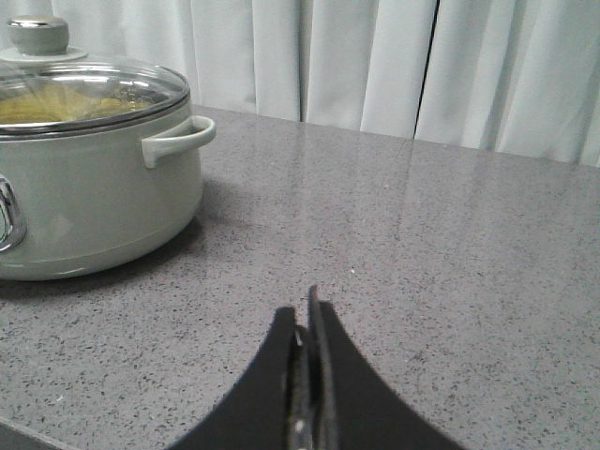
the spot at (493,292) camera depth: 405 mm
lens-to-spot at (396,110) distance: 744 mm
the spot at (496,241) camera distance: 481 mm
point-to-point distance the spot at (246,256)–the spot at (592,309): 302 mm
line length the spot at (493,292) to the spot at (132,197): 316 mm
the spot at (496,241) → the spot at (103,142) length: 384 mm
